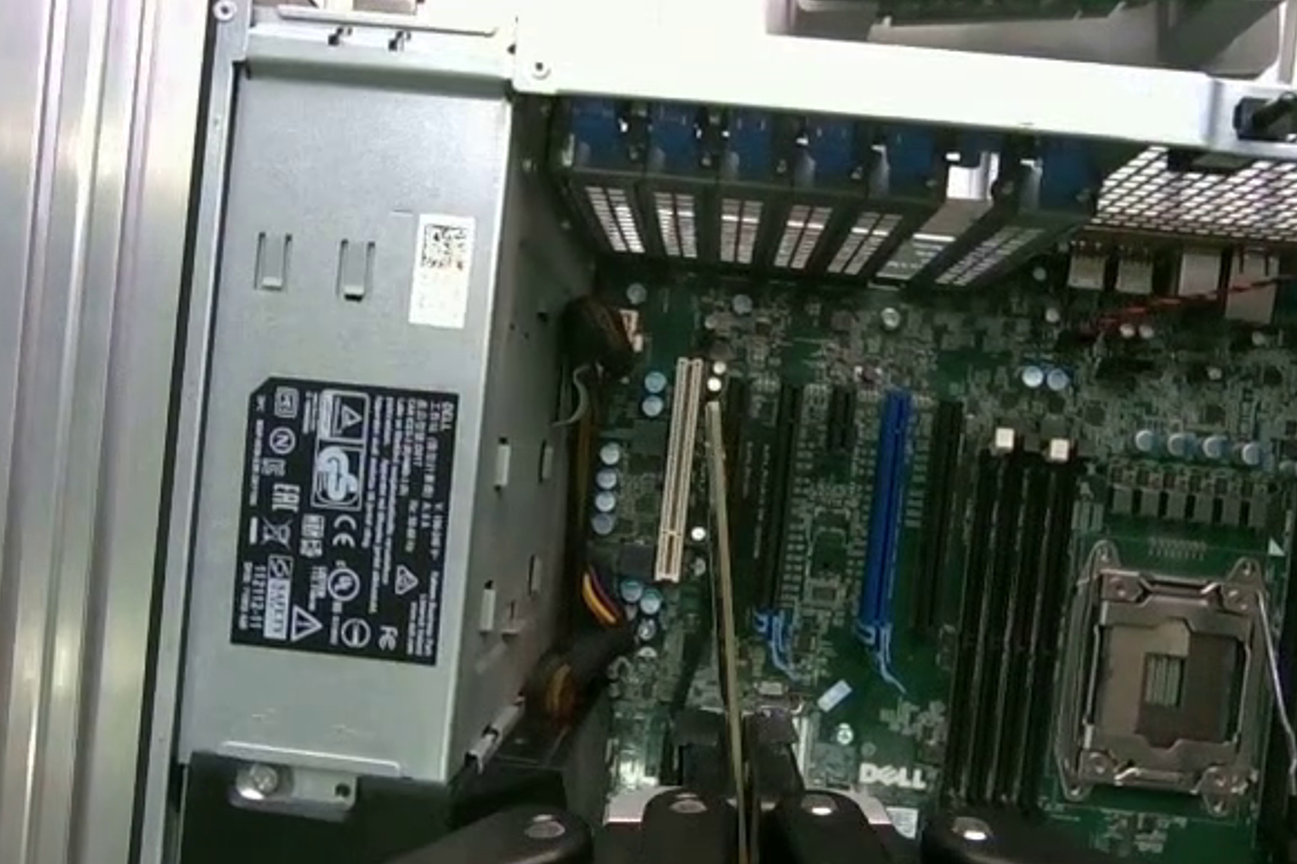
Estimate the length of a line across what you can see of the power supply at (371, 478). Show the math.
Actual size ≈ 17.2 cm
Opposite edges: (345, 807), (404, 83)
Size in pixels = √((404 - 345)² + (807 - 83)²) = 726 px
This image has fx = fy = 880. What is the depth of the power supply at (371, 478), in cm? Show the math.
Depth = focal length · actual size / size in pixels = 880 · 17.2 / 726 = 20.8 cm
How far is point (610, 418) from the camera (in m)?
0.35
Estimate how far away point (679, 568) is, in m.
0.34
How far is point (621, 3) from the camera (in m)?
0.37
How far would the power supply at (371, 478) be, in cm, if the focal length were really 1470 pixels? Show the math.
Depth = focal length · actual size / size in pixels = 1470 · 17.2 / 726 = 34.8 cm
